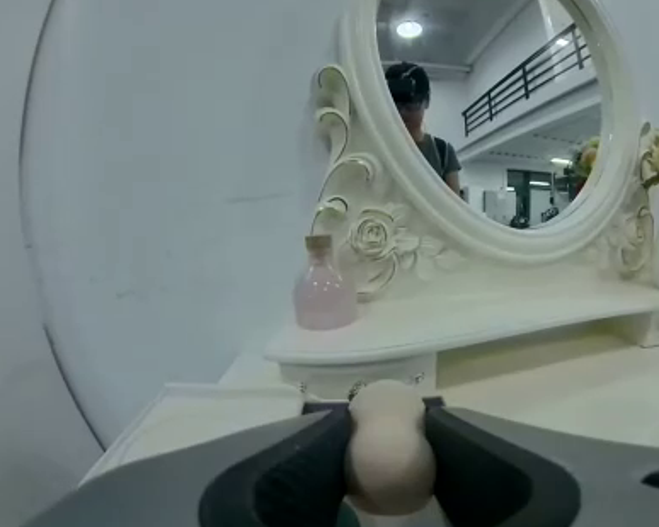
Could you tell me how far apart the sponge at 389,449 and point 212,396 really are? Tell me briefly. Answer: Around 19.1 centimeters, point to point.
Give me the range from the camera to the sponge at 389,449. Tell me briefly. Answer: 7.3 centimeters.
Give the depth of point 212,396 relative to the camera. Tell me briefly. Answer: That's 20.7 centimeters.
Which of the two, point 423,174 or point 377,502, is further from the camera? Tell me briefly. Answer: Farther: point 423,174
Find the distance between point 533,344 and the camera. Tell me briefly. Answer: 32.1 centimeters.
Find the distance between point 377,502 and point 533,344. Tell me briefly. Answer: I get 40.6 centimeters.
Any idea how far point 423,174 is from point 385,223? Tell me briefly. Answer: I'd say 8.1 centimeters.
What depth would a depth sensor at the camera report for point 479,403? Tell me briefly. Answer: Roughly 23.3 centimeters.
